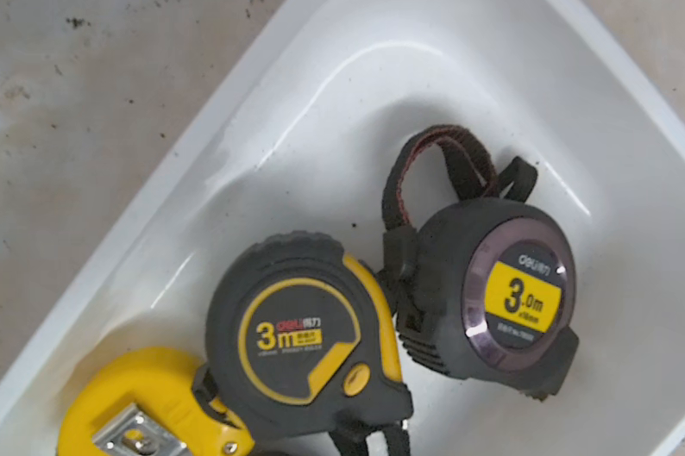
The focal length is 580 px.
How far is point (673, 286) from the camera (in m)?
0.190
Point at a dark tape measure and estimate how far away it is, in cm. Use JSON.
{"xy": [481, 277], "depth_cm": 17.9}
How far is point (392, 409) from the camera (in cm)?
19.2
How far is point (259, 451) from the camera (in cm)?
21.9
